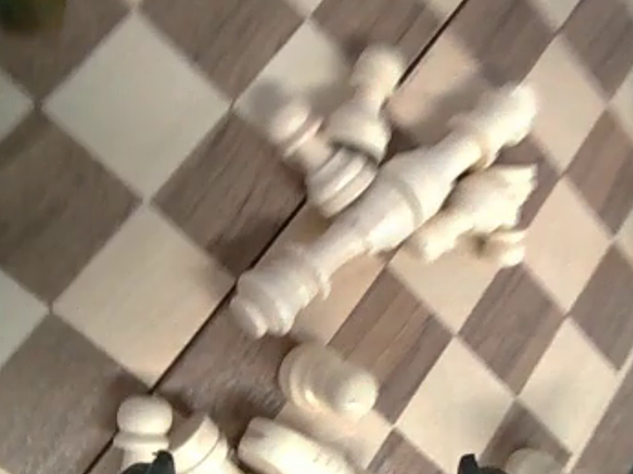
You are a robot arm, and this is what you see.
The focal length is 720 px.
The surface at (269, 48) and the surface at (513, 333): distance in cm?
Somewhere around 10.6cm.
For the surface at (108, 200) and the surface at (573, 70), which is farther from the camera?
I'd go with the surface at (573, 70).
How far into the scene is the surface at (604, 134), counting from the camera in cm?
Close to 22.5cm.
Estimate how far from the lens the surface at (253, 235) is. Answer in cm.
17.0cm from the camera.
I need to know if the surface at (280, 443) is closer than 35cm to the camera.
yes
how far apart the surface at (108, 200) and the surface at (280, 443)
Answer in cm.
Straight line: 6.5cm.
